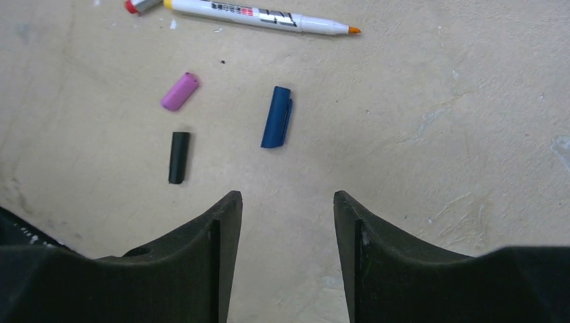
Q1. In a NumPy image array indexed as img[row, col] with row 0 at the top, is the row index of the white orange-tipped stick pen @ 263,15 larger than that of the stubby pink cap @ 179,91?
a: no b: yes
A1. a

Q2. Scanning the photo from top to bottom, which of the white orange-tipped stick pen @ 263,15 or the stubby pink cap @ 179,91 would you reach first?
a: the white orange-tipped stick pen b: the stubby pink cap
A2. a

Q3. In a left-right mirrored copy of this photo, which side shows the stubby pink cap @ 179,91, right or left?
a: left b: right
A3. b

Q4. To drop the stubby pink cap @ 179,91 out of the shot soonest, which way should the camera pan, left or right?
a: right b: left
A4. a

